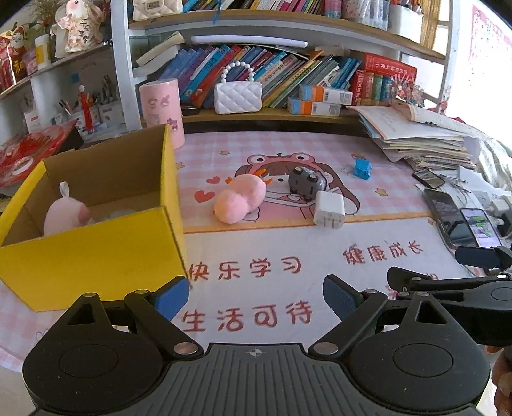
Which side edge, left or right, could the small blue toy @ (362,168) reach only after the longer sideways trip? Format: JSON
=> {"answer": "left"}
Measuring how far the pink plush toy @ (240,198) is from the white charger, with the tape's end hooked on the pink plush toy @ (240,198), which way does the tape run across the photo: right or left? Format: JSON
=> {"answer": "right"}
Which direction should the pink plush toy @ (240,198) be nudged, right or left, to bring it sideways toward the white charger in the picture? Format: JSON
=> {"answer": "right"}
